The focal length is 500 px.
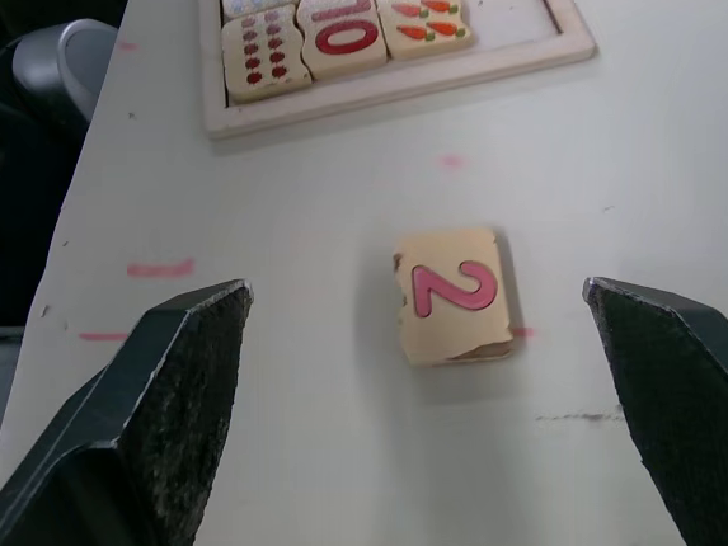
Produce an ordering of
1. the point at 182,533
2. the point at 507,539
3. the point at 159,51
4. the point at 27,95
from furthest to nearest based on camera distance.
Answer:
the point at 27,95 → the point at 159,51 → the point at 507,539 → the point at 182,533

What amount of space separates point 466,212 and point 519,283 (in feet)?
0.082

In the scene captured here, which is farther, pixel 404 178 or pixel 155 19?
pixel 155 19

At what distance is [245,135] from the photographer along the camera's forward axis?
162mm

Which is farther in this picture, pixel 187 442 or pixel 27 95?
pixel 27 95

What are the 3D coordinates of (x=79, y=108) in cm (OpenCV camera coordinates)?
(-19.2, -11.1, 33.5)

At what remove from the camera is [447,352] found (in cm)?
12.3

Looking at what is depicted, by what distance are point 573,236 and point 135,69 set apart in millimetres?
162

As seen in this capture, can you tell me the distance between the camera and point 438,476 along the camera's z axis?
114 mm

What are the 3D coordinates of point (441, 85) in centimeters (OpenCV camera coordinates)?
(2.5, -6.0, 15.8)

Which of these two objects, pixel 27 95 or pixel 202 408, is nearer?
pixel 202 408

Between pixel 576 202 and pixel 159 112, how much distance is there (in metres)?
0.139

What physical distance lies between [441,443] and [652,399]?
0.050 m

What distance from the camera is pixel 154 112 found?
17.2 cm

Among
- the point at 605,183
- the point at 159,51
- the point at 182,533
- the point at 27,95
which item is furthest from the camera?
the point at 27,95

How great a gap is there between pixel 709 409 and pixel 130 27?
21.9 cm

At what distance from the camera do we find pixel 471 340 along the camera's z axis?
4.84 inches

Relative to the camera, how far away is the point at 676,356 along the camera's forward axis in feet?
0.242

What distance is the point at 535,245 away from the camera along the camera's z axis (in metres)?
0.134

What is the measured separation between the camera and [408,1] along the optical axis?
0.171 metres

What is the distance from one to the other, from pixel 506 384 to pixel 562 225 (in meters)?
0.047

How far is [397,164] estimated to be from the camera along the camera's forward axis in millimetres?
151

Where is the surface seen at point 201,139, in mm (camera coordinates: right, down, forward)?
(-53, -44, 164)
